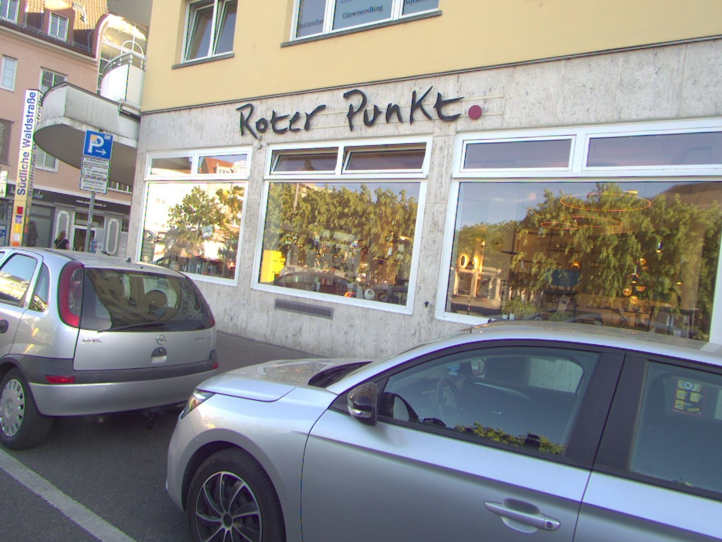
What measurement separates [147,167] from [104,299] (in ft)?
23.2

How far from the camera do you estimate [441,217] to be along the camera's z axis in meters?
6.45

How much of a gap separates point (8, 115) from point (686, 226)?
28562 millimetres

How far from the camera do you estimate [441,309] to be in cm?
642

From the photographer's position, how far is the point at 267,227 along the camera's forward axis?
8365mm

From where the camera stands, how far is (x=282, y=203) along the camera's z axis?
8.69 meters

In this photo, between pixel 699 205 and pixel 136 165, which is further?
pixel 136 165

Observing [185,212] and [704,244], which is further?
[185,212]

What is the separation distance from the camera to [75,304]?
10.8 feet

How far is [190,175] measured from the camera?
9.30m

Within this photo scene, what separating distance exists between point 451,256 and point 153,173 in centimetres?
735

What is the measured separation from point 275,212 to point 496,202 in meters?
5.94

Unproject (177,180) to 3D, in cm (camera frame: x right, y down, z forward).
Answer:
(-390, -184, 946)

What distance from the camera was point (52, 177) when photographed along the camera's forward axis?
77.5 feet

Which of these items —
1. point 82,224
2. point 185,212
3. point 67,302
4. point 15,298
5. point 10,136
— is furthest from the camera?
point 82,224

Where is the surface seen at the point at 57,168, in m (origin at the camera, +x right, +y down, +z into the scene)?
(-16.18, -5.24, 23.77)

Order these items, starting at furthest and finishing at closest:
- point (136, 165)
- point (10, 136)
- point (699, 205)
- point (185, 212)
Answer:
point (10, 136)
point (136, 165)
point (185, 212)
point (699, 205)

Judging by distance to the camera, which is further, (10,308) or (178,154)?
(178,154)

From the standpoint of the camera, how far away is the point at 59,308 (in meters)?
3.15

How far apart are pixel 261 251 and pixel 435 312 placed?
354cm

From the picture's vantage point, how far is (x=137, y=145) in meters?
10.3

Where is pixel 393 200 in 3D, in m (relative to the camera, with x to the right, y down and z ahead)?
(0.86, -1.81, 12.01)

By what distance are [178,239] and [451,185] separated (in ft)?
21.8
